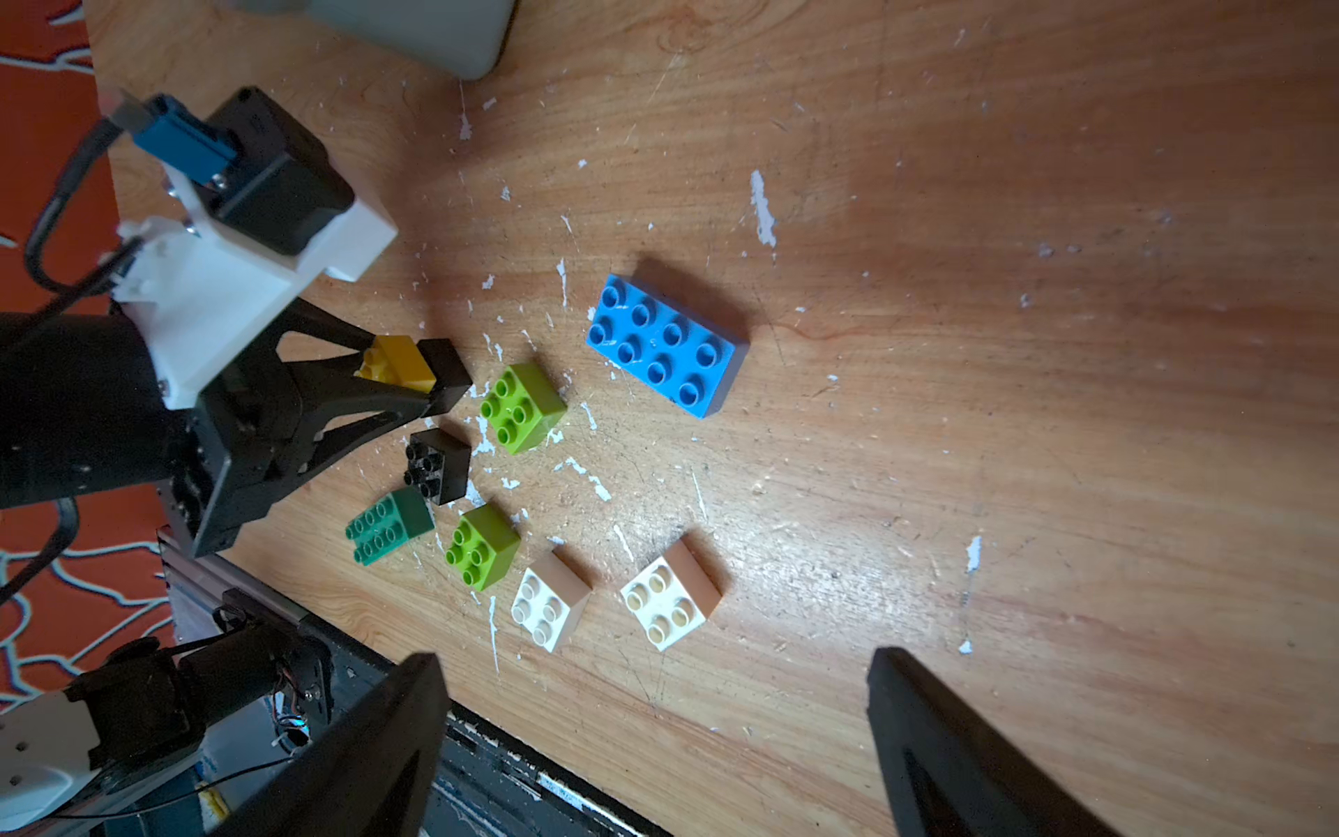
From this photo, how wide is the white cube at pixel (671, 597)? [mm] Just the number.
36

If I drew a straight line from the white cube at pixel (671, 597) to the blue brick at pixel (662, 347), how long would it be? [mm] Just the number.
102

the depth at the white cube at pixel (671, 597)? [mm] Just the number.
207

